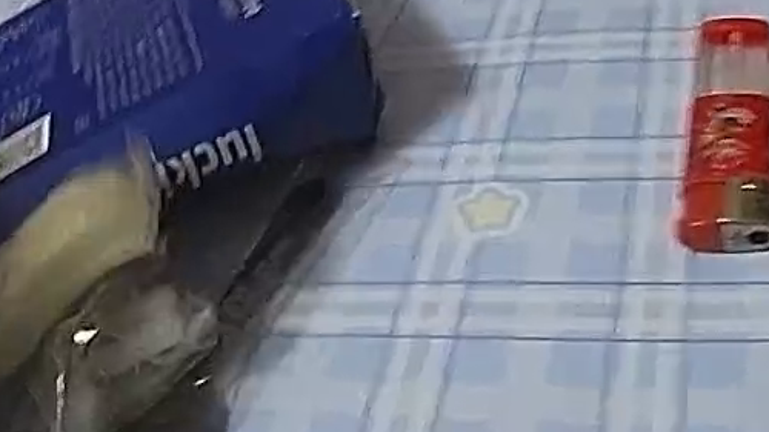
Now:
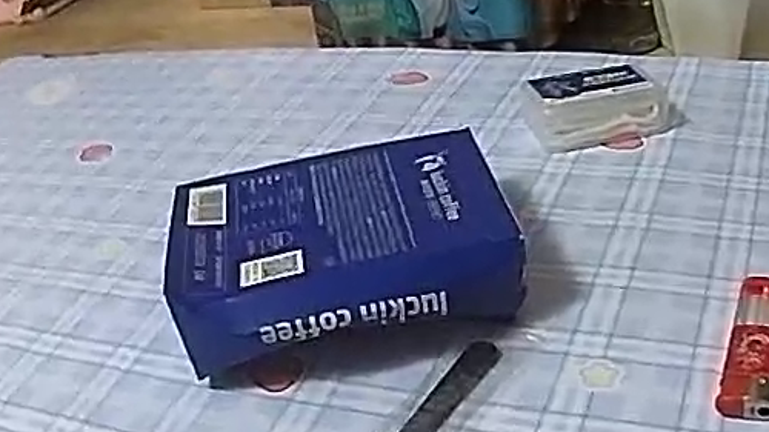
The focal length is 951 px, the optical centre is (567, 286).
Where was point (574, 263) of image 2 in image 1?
[451, 41]
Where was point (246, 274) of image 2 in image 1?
out of view
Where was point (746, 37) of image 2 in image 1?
out of view
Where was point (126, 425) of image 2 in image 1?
out of view
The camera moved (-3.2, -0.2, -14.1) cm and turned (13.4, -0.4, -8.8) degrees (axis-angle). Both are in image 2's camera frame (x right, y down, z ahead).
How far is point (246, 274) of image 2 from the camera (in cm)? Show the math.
Match in image 1: out of view, so can't triangulate
Estimated depth ≈ 38.0 cm
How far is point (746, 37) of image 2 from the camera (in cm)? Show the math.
Match in image 1: out of view, so can't triangulate
Estimated depth ≈ 67.1 cm
